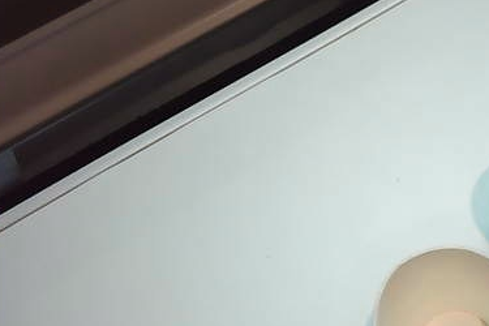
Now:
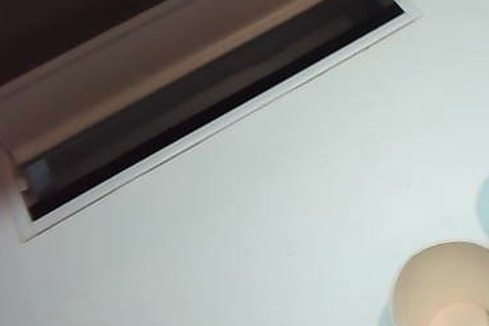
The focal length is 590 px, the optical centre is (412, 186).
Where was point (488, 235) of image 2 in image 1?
[484, 236]
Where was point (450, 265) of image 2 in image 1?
[442, 273]
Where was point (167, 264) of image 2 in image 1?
[136, 265]
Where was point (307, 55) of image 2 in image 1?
[290, 37]
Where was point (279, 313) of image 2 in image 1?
[257, 321]
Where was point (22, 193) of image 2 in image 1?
out of view
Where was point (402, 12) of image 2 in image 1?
out of view
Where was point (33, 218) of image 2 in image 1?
out of view
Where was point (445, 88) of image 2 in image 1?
[439, 73]
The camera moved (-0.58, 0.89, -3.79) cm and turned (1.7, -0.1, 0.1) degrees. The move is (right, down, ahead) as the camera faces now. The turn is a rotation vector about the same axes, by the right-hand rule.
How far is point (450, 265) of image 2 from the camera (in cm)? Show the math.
Same point in image 1: (442, 273)
Lens distortion: small
Without the rotation = (442, 273) rotated by (-1.7, 0.1, -0.1) degrees = (443, 291)
Disparity in y = 291 - 265 = 26 px
Pixels from centre = 291 - 186 = 105 px
Depth = (focal length · move down - pixels from centre · move ahead) / disparity = (590 · 0.89 - 105 · (-3.79)) / 26 = (525.1 - (-397.95)) / 26 = 923.05 / 26 = 35.5 cm
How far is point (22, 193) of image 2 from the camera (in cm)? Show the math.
Same point in image 1: out of view, so can't triangulate
Estimated depth ≈ 51.1 cm
